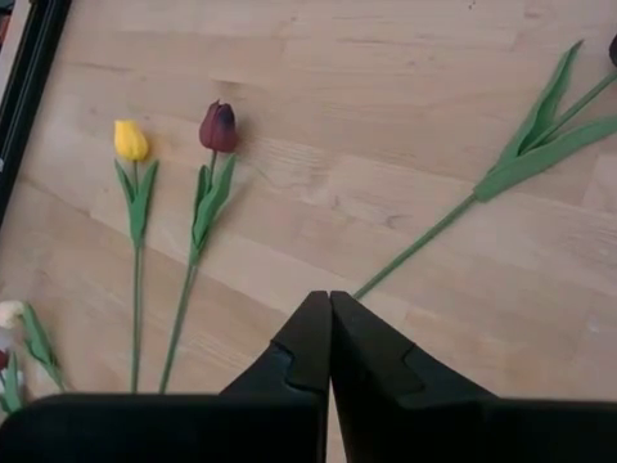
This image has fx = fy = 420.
Of the two, the dark red tulip seen at (217, 129) and the green stem seen at (468, 201), which is closest to the camera?
Answer: the green stem
What's the distance to the yellow tulip seen at (129, 136) from the camera position?
Answer: 0.446 m
is the dark red tulip seen at (217, 129) over 0.071 m wide
Answer: no
Please, the length of the dark red tulip seen at (217, 129)?
Answer: 0.044 m
